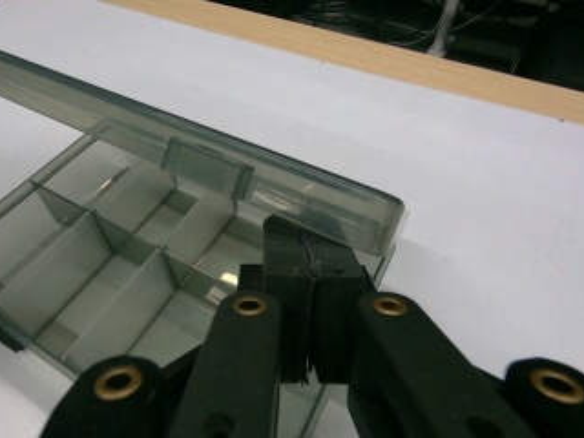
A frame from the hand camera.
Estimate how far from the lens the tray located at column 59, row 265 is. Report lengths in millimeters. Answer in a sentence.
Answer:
The camera sees the tray located at column 59, row 265 at a depth of 197 millimeters.
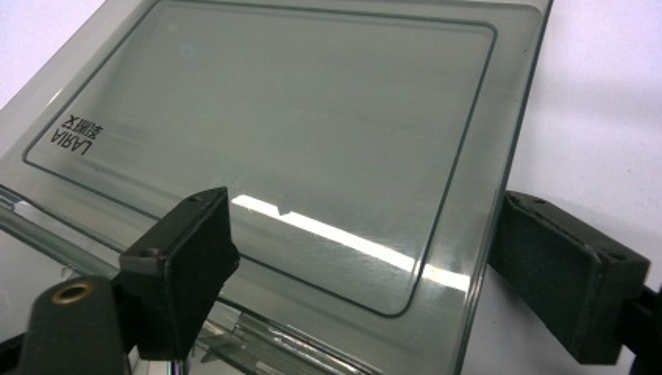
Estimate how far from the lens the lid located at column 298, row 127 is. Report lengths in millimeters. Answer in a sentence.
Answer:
The camera sees the lid located at column 298, row 127 at a depth of 134 millimeters.
